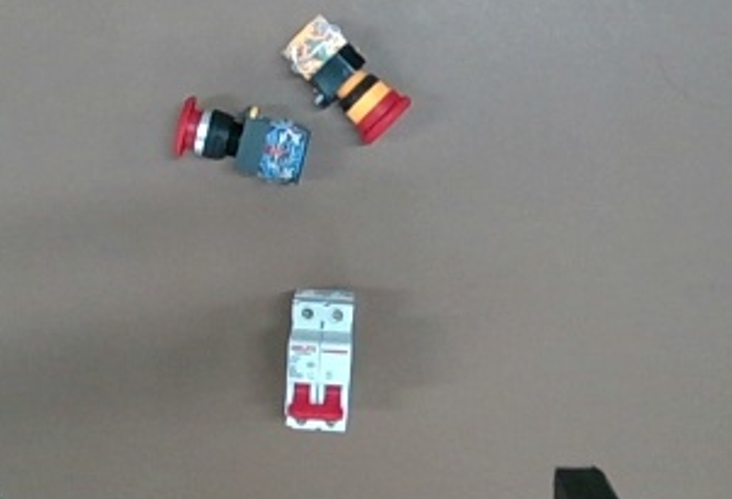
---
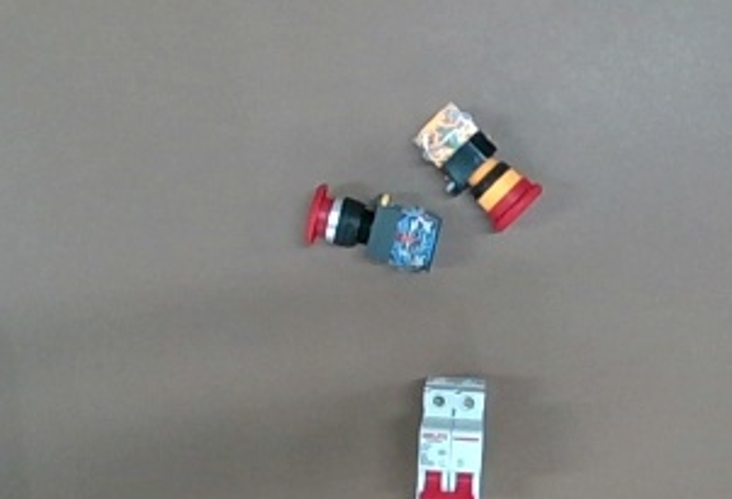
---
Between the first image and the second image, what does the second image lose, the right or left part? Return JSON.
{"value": "right"}

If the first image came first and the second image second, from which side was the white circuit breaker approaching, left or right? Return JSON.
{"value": "left"}

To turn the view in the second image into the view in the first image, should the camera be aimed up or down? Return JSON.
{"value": "down"}

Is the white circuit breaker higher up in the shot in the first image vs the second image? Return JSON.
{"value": "yes"}

